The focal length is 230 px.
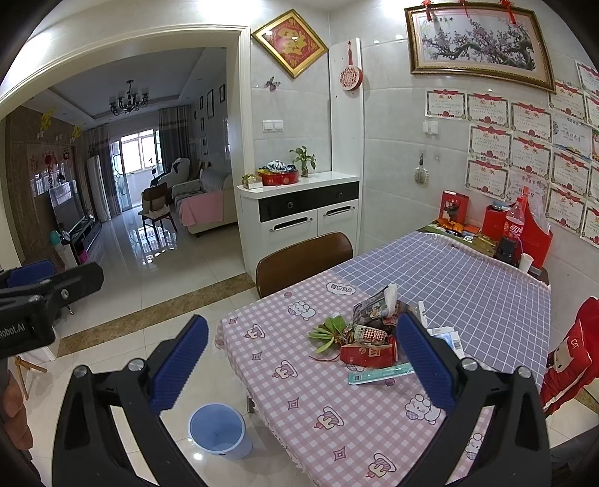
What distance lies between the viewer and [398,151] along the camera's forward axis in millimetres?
1444

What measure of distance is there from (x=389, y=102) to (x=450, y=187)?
29.56 inches

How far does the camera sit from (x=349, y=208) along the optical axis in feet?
6.00

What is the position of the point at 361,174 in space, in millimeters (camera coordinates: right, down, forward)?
(485, -628, 1776)

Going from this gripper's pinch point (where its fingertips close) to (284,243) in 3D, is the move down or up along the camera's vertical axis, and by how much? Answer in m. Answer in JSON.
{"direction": "up", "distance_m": 0.087}

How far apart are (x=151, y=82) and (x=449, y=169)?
436.3 centimetres

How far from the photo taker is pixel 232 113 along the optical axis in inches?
57.62

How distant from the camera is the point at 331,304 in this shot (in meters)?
0.68

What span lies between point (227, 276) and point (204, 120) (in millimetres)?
3355

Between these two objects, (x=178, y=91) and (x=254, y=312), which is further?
(x=178, y=91)

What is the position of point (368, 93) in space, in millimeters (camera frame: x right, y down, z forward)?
(521, -1219, 1434)

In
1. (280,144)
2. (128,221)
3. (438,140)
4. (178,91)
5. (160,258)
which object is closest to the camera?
(438,140)

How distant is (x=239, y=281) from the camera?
2.05 m

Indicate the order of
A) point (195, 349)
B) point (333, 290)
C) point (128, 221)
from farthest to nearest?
point (128, 221)
point (333, 290)
point (195, 349)

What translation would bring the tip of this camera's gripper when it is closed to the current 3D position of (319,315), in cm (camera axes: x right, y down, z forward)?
(4.8, 14.7, 51.0)

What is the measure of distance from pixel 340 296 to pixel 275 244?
0.90 metres

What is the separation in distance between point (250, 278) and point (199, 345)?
2.03 meters

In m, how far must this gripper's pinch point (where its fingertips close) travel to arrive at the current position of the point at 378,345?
0.44

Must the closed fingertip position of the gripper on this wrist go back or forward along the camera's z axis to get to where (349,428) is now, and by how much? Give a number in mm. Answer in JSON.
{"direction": "forward", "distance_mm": 213}

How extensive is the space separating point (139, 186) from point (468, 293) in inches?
236.92

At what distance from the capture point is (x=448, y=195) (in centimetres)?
116.5

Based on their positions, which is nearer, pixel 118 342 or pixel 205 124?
pixel 118 342

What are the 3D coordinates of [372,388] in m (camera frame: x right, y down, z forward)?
(0.153, 0.300, 0.421)

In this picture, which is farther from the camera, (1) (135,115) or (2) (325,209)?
(1) (135,115)

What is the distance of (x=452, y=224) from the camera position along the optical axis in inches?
44.83

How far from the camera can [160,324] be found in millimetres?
1496

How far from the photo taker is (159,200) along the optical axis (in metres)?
2.77
